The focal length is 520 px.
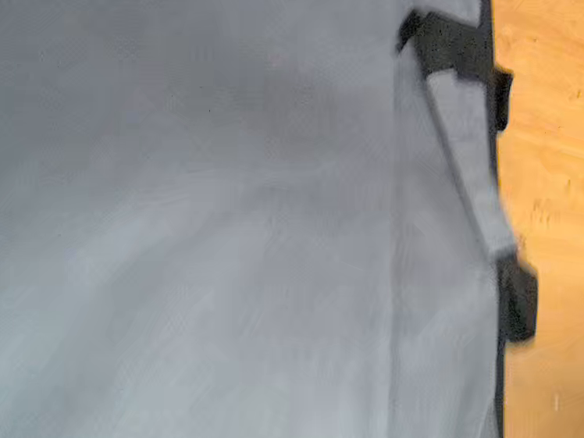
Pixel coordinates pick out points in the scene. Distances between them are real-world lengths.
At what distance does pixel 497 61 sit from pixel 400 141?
0.125 meters

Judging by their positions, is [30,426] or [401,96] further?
[401,96]

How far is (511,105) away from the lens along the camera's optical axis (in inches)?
13.73

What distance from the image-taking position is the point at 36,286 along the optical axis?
0.244 metres

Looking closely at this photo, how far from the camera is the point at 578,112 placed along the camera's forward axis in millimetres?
363

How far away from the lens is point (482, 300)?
11.28 inches

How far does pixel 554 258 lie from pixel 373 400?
16.6 centimetres

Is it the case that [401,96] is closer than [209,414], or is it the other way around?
[209,414]

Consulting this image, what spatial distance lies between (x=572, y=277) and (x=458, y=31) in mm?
169

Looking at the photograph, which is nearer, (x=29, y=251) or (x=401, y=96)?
(x=29, y=251)

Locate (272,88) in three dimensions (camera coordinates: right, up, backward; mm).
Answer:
(-8, 63, -273)

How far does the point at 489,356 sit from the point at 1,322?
0.244 metres

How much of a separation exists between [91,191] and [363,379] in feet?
0.506

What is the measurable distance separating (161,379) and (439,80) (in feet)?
0.709

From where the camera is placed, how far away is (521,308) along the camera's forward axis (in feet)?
0.990

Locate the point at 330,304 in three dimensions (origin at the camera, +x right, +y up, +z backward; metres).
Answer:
(0.021, -0.040, -0.257)

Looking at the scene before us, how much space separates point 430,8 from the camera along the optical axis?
315 mm

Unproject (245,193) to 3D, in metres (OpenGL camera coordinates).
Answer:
(-0.021, 0.012, -0.260)

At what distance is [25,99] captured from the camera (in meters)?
0.256

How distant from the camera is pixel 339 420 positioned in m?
0.251

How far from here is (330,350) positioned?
0.833 feet
